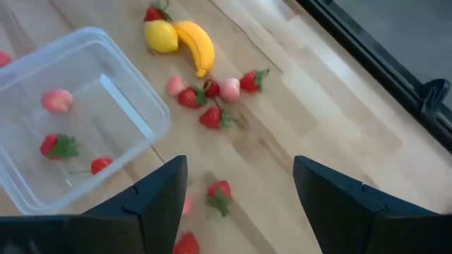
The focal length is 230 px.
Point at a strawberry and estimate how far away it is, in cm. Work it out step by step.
Location: (253, 77)
Edges: (254, 70), (255, 92)
Span in the image = sqrt((255 - 254)^2 + (92 - 70)^2) = 22 px
Real span ≈ 3.2 cm
Depth = focal length * real span / span in the image = 230 * 3.2 / 22 = 33.5 cm
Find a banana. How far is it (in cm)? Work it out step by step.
Location: (193, 36)
Edges: (190, 49), (210, 40)
Span in the image = sqrt((210 - 190)^2 + (49 - 40)^2) = 22 px
Real span ≈ 3.3 cm
Depth = focal length * real span / span in the image = 230 * 3.3 / 22 = 34.5 cm
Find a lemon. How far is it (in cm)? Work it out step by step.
Location: (160, 34)
Edges: (159, 19), (162, 52)
Span in the image = sqrt((162 - 159)^2 + (52 - 19)^2) = 33 px
Real span ≈ 4.7 cm
Depth = focal length * real span / span in the image = 230 * 4.7 / 33 = 32.8 cm
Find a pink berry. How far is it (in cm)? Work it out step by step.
Location: (57, 99)
Edges: (57, 89), (57, 112)
Span in the image = 112 - 89 = 23 px
Real span ≈ 3.0 cm
Depth = focal length * real span / span in the image = 230 * 3.0 / 23 = 30.0 cm
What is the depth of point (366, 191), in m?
0.07
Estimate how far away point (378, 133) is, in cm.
36.1
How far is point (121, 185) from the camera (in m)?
0.29
